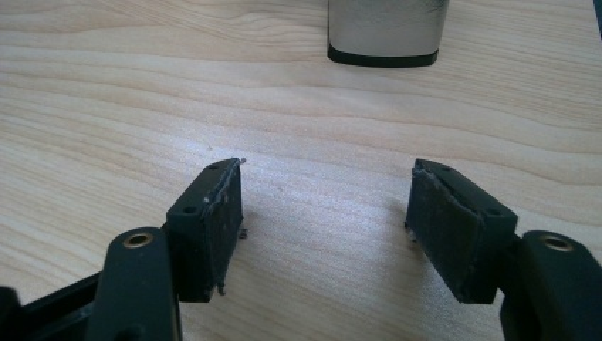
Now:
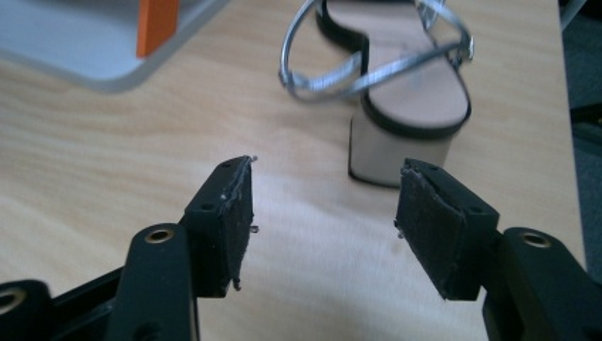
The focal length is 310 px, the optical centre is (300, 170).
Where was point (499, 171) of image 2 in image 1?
[511, 41]
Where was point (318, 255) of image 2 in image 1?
[296, 140]
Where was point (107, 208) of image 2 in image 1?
[29, 110]
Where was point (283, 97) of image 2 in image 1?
out of view
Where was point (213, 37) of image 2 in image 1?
out of view
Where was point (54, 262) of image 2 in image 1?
out of view
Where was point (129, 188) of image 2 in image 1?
[58, 87]
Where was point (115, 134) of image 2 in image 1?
[39, 32]
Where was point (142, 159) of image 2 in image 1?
[74, 57]
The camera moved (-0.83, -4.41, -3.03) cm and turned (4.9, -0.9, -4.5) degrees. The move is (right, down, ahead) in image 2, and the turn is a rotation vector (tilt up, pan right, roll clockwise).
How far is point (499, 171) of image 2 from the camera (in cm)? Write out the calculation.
Same point in image 1: (511, 41)
Lens distortion: small
Without the rotation = (511, 41) rotated by (-4.9, 0.9, 4.5) degrees = (520, 86)
Parallax in y = 86 - 171 = -85 px
Pixels from centre = 86 - 170 = -84 px
Depth = (focal length · move down - pixels from centre · move ahead) / parallax = (310 · (-4.41) - (-84) · (-3.03)) / (-85) = (-1367.1 - 254.52) / (-85) = -1621.62 / (-85) = 19.1 cm
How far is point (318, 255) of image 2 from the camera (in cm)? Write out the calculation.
Same point in image 1: (296, 140)
Lens distortion: small
Without the rotation = (296, 140) rotated by (-4.9, 0.9, 4.5) degrees = (302, 167)
Parallax in y = 167 - 255 = -88 px
Pixels from centre = 167 - 170 = -3 px
Depth = (focal length · move down - pixels from centre · move ahead) / parallax = (310 · (-4.41) - (-3) · (-3.03)) / (-88) = (-1367.1 - 9.09) / (-88) = -1376.19 / (-88) = 15.6 cm
